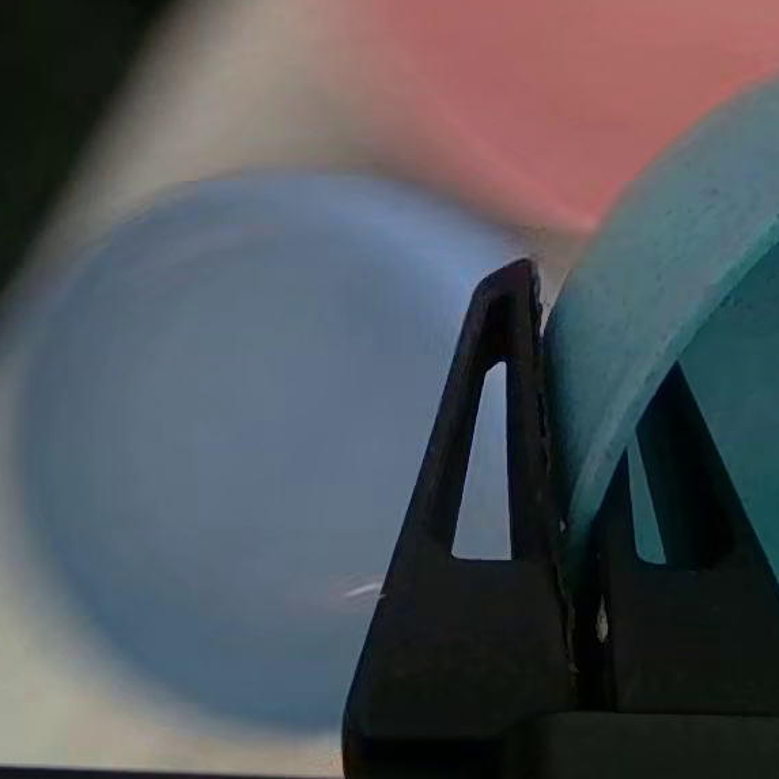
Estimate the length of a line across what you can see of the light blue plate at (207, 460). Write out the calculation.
Actual span: about 18.8 cm
Edge pixels: (129, 669), (315, 175)
Span in the image = sqrt((315 - 129)^2 + (669 - 175)^2) = 528 px
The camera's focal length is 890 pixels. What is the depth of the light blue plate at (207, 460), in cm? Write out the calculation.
Depth = focal length * actual span / span in the image = 890 * 18.8 / 528 = 31.7 cm
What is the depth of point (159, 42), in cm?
30.0
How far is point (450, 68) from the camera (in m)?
0.31
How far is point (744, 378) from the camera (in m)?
0.16
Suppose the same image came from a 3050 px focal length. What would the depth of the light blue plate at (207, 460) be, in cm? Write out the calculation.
Depth = focal length * actual span / span in the image = 3050 * 18.8 / 528 = 108.6 cm
